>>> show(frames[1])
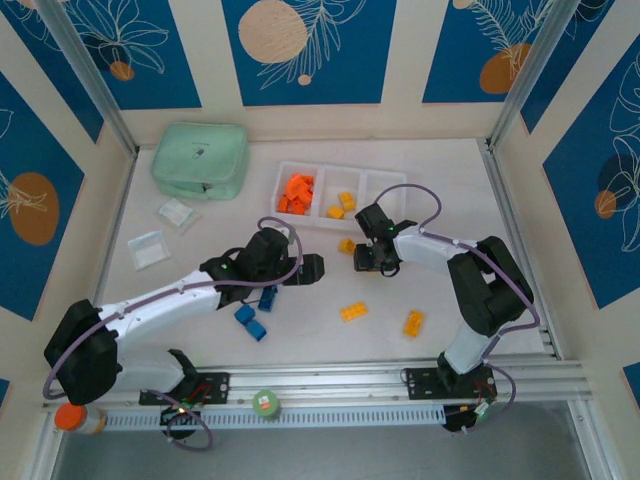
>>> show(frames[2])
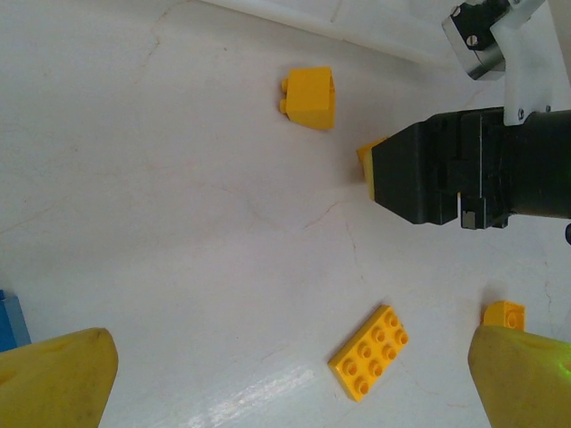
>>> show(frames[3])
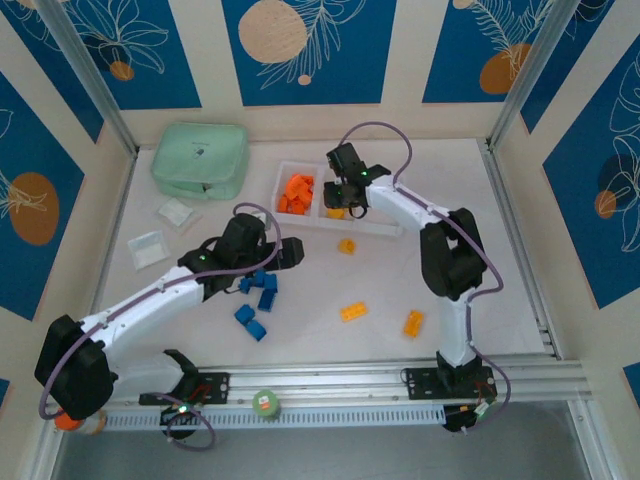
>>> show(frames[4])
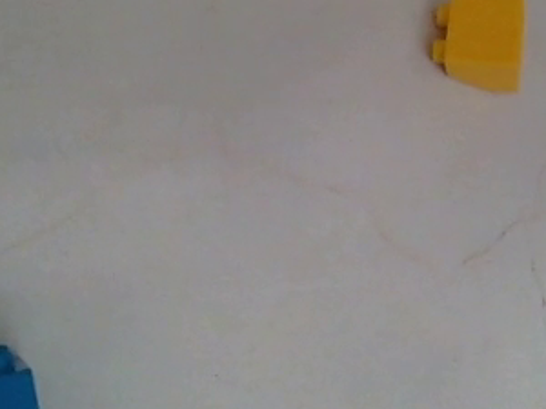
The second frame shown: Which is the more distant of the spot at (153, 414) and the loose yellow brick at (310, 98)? The loose yellow brick at (310, 98) sits farther back.
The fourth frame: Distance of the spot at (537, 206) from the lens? 30 cm, roughly.
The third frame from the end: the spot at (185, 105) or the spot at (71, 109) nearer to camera Pretty sure it's the spot at (71, 109).
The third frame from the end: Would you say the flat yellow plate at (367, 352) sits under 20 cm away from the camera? no
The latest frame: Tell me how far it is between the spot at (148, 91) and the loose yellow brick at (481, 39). Roughly 13 cm.
